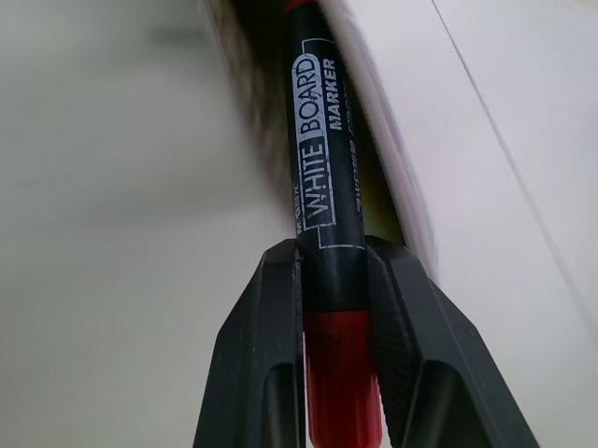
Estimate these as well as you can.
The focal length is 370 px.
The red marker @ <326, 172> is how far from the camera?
92 millimetres
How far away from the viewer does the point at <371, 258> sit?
85 millimetres
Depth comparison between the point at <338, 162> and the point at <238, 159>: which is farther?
the point at <238, 159>
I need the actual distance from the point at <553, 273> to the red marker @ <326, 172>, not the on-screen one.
255 millimetres
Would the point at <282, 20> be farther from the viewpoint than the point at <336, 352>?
yep
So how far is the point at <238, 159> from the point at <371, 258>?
115 millimetres
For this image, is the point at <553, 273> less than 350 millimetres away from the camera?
yep
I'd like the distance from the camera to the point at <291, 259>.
83 millimetres
